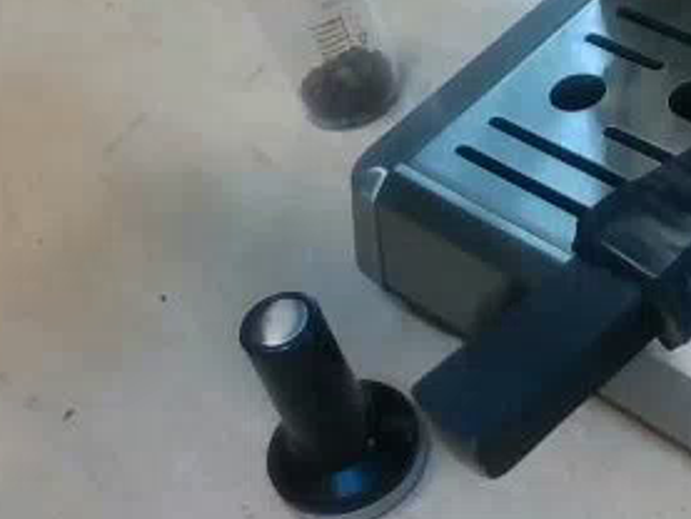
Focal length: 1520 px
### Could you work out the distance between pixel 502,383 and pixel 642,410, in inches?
6.3 inches

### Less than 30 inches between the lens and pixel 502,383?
yes

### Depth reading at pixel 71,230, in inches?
24.4 inches

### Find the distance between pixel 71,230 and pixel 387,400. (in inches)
7.3 inches

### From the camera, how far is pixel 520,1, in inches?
24.9 inches

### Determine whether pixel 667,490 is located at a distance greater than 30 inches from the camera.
no

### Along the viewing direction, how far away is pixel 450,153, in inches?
19.4 inches

